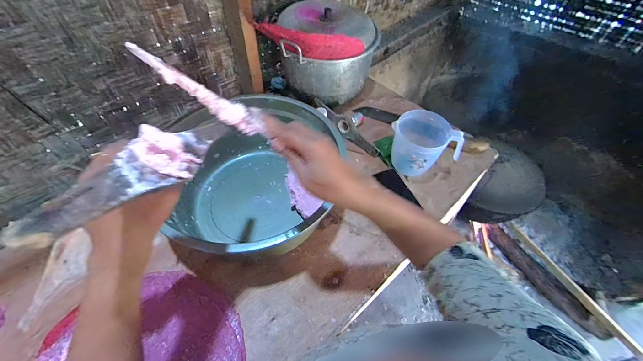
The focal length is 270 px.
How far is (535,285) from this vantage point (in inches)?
55.97

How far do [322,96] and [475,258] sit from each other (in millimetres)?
648

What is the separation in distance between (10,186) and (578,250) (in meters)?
2.44

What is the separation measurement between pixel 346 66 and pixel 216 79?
1.496ft

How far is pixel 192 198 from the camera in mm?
699

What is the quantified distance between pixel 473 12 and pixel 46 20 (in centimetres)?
184.1

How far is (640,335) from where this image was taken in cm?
143.9

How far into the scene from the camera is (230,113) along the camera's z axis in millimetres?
293

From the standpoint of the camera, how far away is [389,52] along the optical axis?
1349mm

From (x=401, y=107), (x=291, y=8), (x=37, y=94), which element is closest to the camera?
(x=37, y=94)

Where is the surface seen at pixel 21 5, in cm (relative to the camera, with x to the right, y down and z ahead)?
(-59.8, -34.8, 54.3)

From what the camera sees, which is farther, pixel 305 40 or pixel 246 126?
pixel 305 40

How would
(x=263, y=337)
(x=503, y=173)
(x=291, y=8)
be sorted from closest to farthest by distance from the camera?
(x=263, y=337) → (x=291, y=8) → (x=503, y=173)

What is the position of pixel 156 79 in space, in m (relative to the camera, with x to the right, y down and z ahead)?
(-0.491, -0.300, 0.810)

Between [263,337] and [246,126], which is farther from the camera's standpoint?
[263,337]

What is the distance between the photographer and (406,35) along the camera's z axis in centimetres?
134.0

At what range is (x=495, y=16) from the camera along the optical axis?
1.45 metres

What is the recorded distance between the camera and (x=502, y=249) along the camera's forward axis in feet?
5.01

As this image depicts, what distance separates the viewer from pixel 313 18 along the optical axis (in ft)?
2.61

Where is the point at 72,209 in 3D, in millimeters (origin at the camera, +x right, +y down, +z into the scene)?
(-182, 21, 200)

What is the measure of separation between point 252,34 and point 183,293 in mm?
708

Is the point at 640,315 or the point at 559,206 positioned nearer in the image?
the point at 640,315

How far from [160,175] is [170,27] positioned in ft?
2.23
